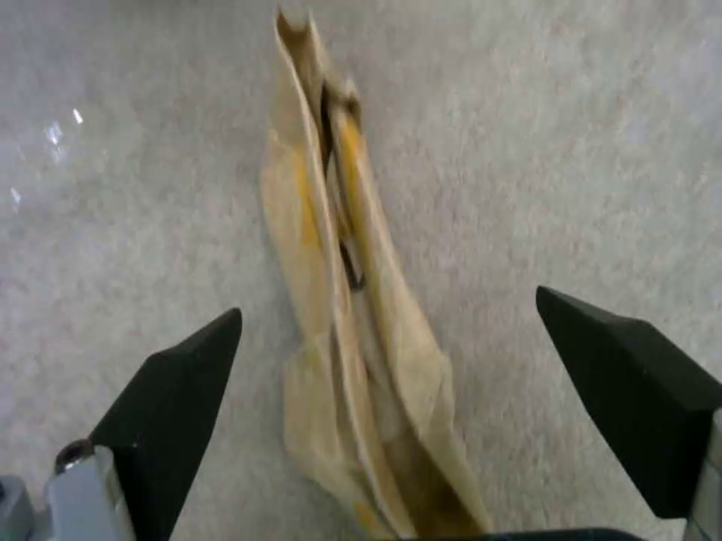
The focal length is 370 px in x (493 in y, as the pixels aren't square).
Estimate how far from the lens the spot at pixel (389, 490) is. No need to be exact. approx. 5 in
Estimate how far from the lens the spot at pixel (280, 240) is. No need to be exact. approx. 7 in
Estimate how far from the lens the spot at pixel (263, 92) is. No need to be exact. approx. 9 in
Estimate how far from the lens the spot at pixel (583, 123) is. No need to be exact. approx. 9 in
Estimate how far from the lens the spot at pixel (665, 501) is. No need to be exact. approx. 3 in
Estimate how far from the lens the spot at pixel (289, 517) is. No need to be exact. approx. 6 in
